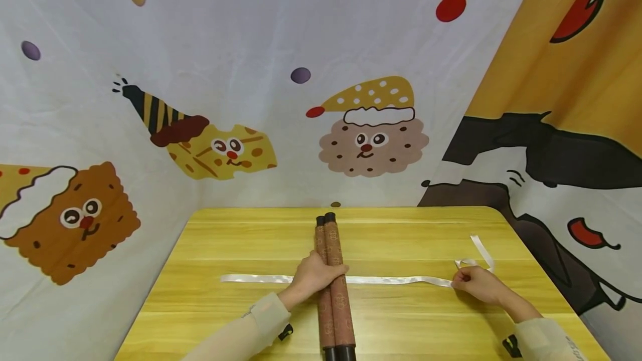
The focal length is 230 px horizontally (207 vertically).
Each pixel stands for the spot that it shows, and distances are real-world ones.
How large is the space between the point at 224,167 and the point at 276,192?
0.179 m

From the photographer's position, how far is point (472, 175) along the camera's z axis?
2.284ft

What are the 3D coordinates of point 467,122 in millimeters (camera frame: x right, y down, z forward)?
(344, -150, 545)

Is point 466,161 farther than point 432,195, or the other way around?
point 432,195

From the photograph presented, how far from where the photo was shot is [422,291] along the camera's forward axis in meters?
0.578

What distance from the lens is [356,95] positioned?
0.488 meters

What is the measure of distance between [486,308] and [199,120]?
2.698 feet

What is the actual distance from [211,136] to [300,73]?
0.901 ft

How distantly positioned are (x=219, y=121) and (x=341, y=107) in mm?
276

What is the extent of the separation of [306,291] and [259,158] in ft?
1.189

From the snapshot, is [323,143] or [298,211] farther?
[298,211]

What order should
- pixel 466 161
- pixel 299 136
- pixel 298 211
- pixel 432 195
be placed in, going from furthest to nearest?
pixel 298 211 > pixel 432 195 > pixel 466 161 > pixel 299 136

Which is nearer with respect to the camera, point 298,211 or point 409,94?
point 409,94

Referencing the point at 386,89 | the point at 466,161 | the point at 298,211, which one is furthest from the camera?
the point at 298,211

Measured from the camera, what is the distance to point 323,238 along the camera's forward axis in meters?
0.620

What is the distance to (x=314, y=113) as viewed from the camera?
20.28 inches

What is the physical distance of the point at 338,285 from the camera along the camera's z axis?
0.509m

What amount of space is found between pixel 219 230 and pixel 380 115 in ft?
1.886

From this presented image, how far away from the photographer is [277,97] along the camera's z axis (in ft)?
1.587

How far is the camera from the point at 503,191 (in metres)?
0.741

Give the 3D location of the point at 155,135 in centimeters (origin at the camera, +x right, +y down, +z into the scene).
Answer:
(-37.7, -11.5, 54.2)

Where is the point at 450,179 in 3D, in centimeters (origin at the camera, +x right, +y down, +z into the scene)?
(38.6, -0.5, 68.9)

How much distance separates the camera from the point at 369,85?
0.475 meters
